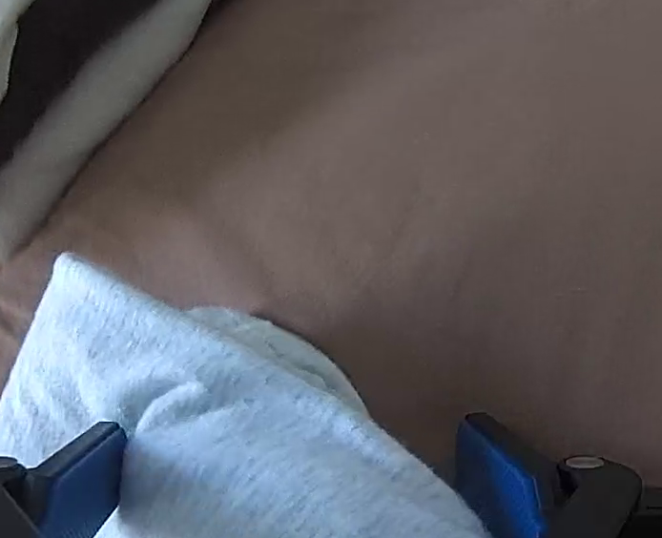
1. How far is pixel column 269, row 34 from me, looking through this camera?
about 38.2 cm
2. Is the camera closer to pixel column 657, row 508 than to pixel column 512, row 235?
yes
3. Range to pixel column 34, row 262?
about 34.9 cm
